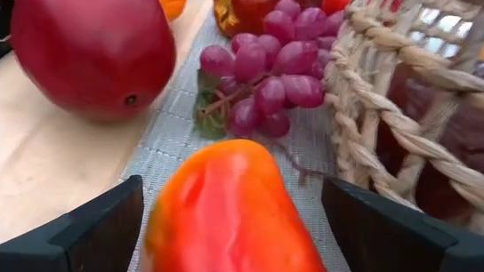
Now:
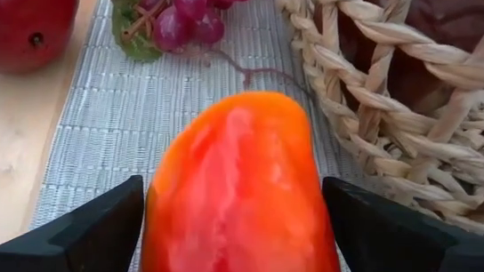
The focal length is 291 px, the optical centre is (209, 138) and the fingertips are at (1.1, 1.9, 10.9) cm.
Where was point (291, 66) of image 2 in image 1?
[334, 166]
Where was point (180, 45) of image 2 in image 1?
[247, 132]
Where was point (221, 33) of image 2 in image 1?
[287, 131]
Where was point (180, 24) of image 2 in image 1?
[254, 115]
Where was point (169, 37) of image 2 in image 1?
[241, 124]
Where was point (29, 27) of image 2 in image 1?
[130, 89]
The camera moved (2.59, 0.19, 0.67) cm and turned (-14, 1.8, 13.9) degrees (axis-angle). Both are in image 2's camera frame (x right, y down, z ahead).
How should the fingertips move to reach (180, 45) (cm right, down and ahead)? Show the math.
In image 1: (247, 132)
Lens distortion: small
With the camera's turn undone = (247, 132) rotated by (14, -1.8, -13.9) degrees = (228, 52)
Disparity in x = 228 - 180 = 48 px
Pixels from centre = 228 - 209 = 19 px
Depth = (focal length * move right - pixels from centre * move ahead) / disparity = (291 * 2.59 - 19 * 0.67) / 48 = (753.69 - 12.73) / 48 = 740.96 / 48 = 15.4 cm
Right of the camera = (x - centre x) * depth / focal length = (180 - 209) * 15.4 / 291 = -1.5 cm
Down from the camera = (y - centre y) * depth / focal length = (45 - 138) * 15.4 / 291 = -4.9 cm
Offset = (right, down, depth) - fingertips = (-1.5, -4.9, 15.4) - (1.1, 1.9, 10.9) = (-2.6, -6.8, 4.5) cm
If I closed now, would that point be between the fingertips? no
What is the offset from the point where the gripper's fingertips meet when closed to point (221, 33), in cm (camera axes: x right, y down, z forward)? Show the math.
In image 1: (287, 131)
Lens distortion: small
With the camera's turn undone = (287, 131) rotated by (14, -1.8, -13.9) degrees = (268, 41)
Disparity in x = 268 - 221 = 47 px
Pixels from centre = 268 - 209 = 59 px
Depth = (focal length * move right - pixels from centre * move ahead) / disparity = (291 * 2.59 - 59 * 0.67) / 47 = (753.69 - 39.53) / 47 = 714.16 / 47 = 15.2 cm
Right of the camera = (x - centre x) * depth / focal length = (221 - 209) * 15.2 / 291 = 0.6 cm
Down from the camera = (y - centre y) * depth / focal length = (33 - 138) * 15.2 / 291 = -5.5 cm
Offset = (right, down, depth) - fingertips = (0.6, -5.5, 15.2) - (1.1, 1.9, 10.9) = (-0.5, -7.4, 4.3) cm
If I closed now, would that point be between the fingertips? no
